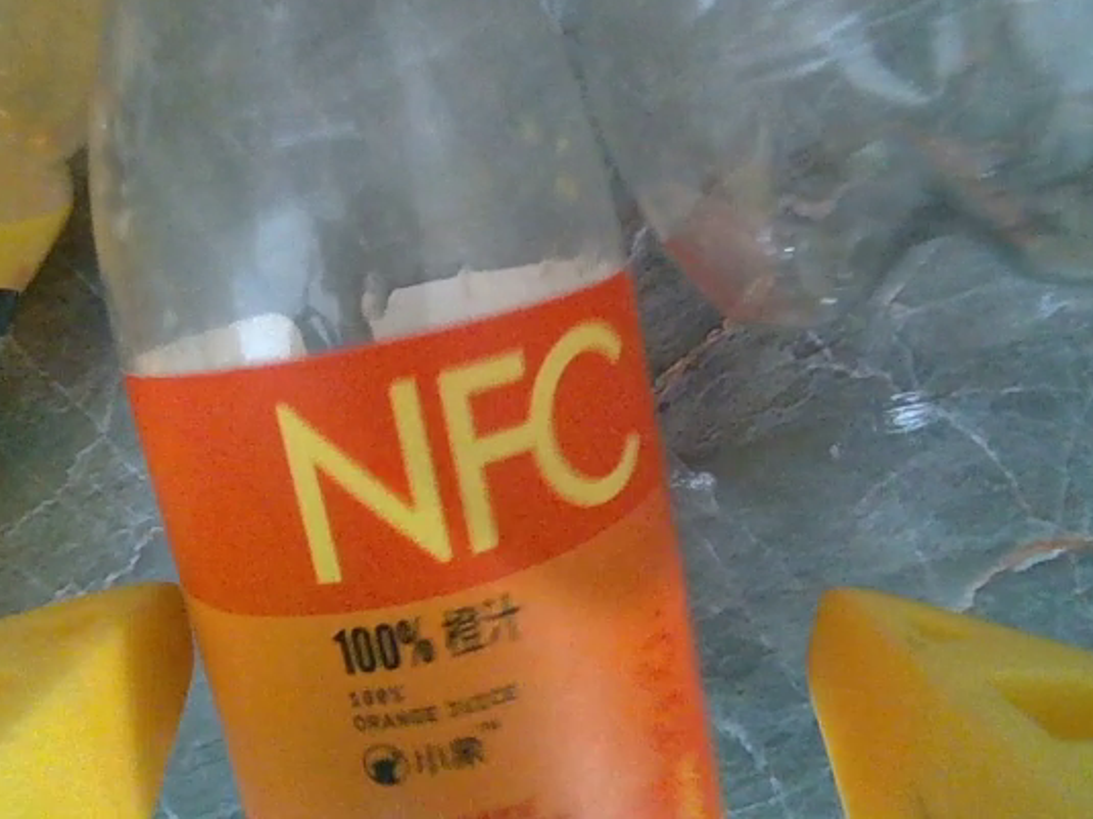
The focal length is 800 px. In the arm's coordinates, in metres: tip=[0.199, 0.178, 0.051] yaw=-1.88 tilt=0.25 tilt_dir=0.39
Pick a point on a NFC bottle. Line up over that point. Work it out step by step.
NFC bottle: at (432, 515)
Where the gripper would land: (501, 622)
Error right in the image ~ -0.004 m
Error up in the image ~ 0.023 m
Image right, in the arm's axes = (cos(yaw), sin(yaw)) = (cos(-1.88), sin(-1.88)) = (-0.304, -0.953)
Image up, in the arm's axes = (-sin(yaw), cos(yaw)) = (0.953, -0.304)
Move = error right * image right + error up * image up = -0.004 * (-0.304, -0.953) + 0.023 * (0.953, -0.304) = (0.023, -0.003) m
Target = tip + move = (0.199, 0.178) + (0.023, -0.003) = (0.222, 0.175) m
Distance to move = sqrt(0.023**2 + (-0.003)**2) = 0.023 m
Already lined up (within 0.02 m)? 0.023 >= 0.02, so no
